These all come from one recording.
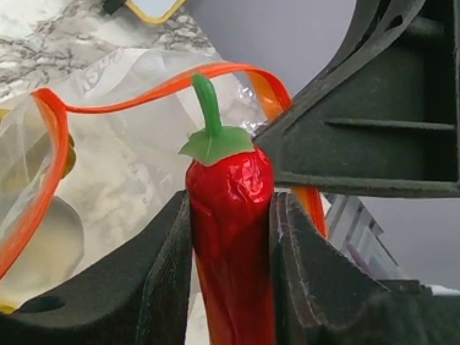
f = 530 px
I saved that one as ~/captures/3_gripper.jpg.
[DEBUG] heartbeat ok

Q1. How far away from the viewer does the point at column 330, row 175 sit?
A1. 182 mm

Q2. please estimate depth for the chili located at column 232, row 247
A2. 140 mm

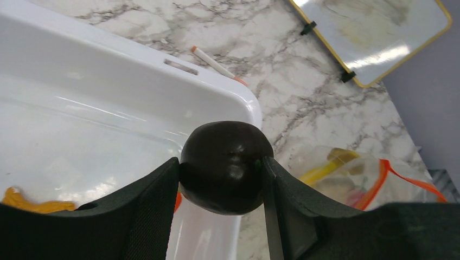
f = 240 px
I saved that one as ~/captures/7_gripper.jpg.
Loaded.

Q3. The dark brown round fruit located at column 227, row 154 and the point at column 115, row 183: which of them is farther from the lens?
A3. the point at column 115, row 183

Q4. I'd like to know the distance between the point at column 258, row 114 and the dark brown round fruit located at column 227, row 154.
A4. 150 mm

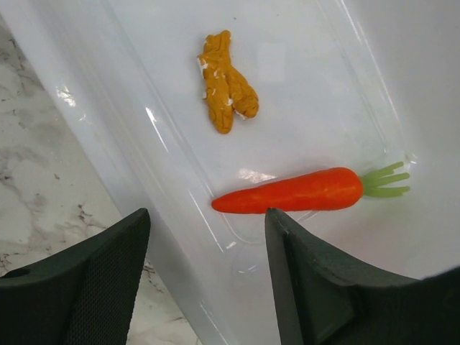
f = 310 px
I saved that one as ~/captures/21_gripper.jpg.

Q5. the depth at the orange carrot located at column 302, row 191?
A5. 291 mm

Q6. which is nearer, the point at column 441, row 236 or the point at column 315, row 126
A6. the point at column 441, row 236

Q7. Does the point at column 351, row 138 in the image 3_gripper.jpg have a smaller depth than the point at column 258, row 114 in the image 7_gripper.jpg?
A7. yes

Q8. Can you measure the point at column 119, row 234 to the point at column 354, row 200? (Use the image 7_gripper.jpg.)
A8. 341 mm

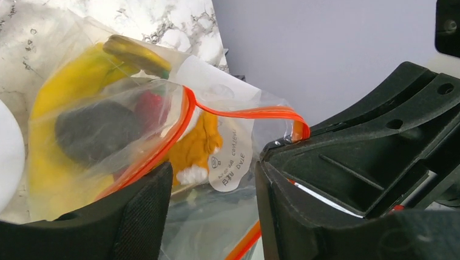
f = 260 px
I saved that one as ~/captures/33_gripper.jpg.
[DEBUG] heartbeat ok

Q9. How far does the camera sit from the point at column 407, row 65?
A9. 180 mm

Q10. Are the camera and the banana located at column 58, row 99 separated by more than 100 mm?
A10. yes

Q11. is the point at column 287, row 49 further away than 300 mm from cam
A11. yes

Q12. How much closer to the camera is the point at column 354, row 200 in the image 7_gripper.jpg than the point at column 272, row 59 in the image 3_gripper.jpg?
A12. 403 mm

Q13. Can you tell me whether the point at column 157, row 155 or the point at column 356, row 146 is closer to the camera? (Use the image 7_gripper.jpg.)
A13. the point at column 157, row 155

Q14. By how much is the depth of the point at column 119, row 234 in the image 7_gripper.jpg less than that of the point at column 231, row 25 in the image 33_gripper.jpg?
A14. 572 mm

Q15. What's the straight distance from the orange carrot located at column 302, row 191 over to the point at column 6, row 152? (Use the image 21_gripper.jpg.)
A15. 266 mm

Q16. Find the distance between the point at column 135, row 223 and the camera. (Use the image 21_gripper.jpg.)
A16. 122 mm

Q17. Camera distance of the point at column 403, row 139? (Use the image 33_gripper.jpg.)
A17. 164 mm

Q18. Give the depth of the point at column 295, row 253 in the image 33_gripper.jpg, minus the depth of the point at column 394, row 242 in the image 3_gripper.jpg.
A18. -716 mm

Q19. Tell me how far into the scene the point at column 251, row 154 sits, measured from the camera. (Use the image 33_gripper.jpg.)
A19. 184 mm

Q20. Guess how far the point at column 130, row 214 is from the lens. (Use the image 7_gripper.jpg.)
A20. 73 mm

